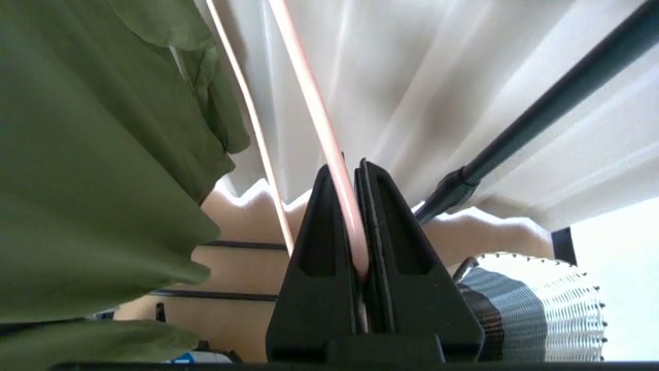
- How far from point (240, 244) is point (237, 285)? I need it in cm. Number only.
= 12.3
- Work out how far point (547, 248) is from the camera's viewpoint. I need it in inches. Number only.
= 45.6
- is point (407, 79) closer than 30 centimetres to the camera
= No
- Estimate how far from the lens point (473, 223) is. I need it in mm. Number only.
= 1158
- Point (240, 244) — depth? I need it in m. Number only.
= 1.031
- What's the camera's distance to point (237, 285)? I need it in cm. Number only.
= 100.9
